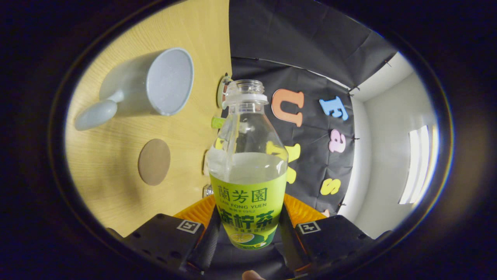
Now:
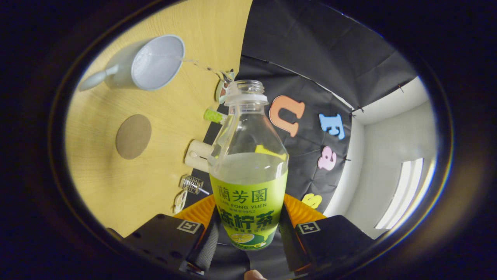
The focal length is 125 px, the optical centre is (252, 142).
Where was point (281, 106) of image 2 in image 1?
[282, 99]
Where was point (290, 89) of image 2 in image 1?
[286, 81]
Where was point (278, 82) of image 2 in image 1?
[272, 77]
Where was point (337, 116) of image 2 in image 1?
[337, 98]
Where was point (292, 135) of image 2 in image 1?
[298, 125]
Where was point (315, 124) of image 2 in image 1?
[318, 110]
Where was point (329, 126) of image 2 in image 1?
[332, 110]
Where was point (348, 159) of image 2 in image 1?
[356, 138]
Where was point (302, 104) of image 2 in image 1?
[300, 93]
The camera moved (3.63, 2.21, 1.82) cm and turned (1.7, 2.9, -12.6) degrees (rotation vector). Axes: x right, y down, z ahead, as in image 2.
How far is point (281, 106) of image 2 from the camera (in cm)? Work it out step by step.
Match in image 1: (282, 99)
Lens distortion: too large to triangulate
Depth ~ 90.4 cm
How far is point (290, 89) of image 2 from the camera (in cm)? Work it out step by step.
Match in image 1: (286, 81)
Lens distortion: too large to triangulate
Depth ~ 92.5 cm
